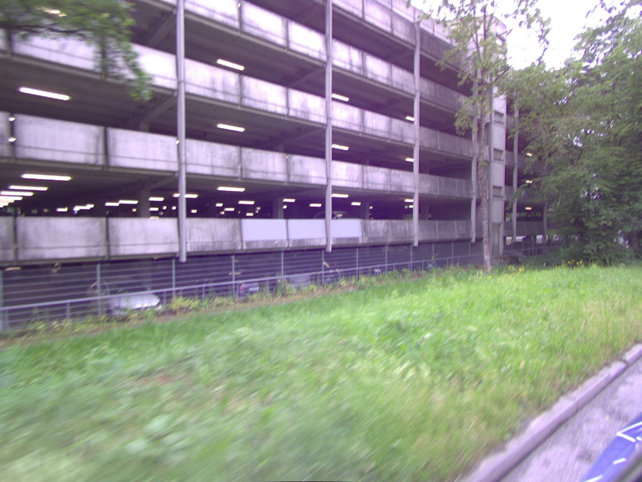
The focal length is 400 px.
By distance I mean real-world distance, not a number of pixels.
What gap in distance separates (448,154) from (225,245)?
1799 centimetres

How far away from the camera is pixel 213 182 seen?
17335 mm

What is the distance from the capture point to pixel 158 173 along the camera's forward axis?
14.0m

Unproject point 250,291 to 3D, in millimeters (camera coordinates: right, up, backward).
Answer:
(-3076, -2087, -17149)

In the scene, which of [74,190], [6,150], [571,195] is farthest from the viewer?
[571,195]

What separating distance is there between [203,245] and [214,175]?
2633mm

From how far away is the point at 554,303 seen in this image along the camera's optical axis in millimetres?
7479

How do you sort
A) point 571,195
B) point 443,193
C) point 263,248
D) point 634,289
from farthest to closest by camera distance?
point 443,193, point 571,195, point 263,248, point 634,289

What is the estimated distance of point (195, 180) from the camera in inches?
668

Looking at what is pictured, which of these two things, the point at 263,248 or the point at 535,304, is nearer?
the point at 535,304

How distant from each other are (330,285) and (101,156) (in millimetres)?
11268

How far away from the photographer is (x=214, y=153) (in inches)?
603

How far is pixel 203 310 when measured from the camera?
48.9 ft

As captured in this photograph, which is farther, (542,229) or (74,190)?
(542,229)

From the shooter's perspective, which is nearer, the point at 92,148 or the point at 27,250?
the point at 27,250

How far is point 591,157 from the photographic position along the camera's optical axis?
22.3 meters

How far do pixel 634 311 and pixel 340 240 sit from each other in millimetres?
13755

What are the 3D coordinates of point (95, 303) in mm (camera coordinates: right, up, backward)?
(-8832, -2346, -15390)

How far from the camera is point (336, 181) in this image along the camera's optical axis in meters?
19.8

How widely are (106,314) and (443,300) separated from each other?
41.4 feet

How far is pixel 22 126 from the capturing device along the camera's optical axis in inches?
441

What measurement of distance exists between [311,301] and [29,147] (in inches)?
411

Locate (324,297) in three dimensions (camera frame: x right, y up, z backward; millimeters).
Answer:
(146, -2252, -16416)
